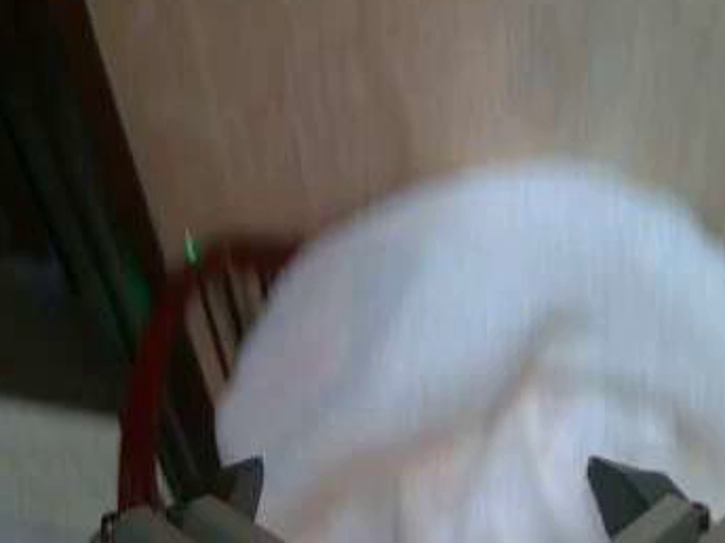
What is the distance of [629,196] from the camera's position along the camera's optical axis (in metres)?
0.318

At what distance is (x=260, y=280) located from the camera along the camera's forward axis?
0.392 meters

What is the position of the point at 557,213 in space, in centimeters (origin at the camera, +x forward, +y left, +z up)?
(32.4, -9.4, 2.1)

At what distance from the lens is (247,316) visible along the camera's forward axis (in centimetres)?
39.8

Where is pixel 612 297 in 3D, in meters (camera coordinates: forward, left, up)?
(0.315, -0.118, -0.009)

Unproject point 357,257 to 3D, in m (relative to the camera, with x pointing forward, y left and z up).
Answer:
(0.352, 0.003, 0.006)

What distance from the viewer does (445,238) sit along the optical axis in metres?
0.335

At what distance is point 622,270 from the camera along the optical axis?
316 mm

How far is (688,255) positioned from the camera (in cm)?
31.4

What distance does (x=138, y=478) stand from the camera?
339 mm

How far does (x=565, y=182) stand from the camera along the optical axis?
0.324 meters

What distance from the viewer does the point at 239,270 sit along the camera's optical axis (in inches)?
15.53
